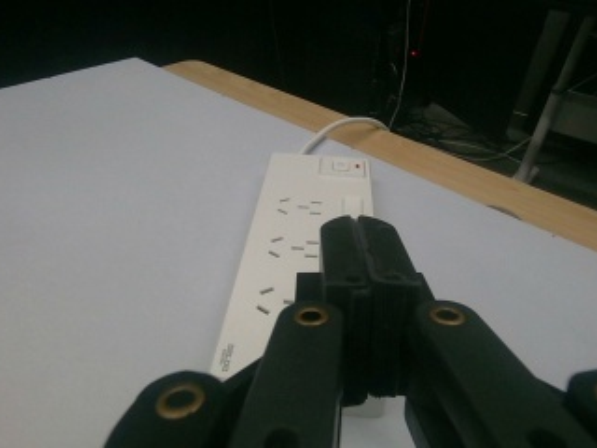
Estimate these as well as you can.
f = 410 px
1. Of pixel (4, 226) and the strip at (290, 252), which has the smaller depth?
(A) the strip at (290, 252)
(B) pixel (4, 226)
A
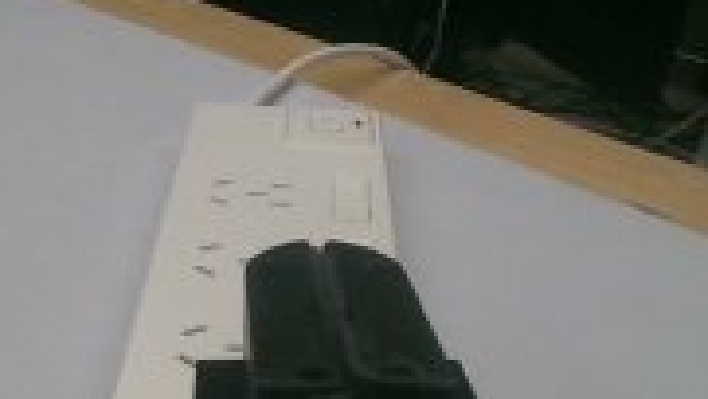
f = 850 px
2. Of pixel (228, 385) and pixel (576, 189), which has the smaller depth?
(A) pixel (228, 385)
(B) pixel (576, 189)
A
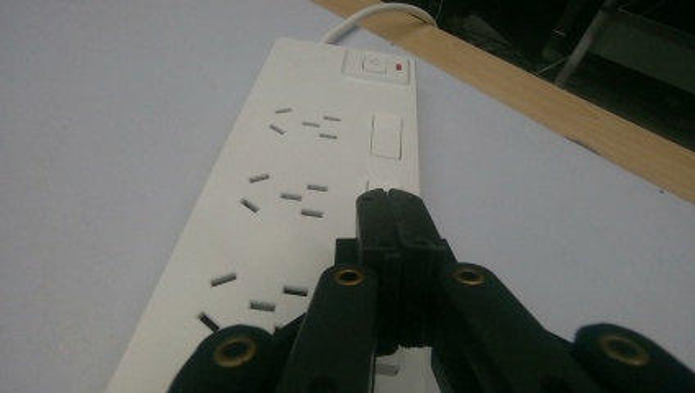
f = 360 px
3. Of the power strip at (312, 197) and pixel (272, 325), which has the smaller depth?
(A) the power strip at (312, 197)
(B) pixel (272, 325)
B
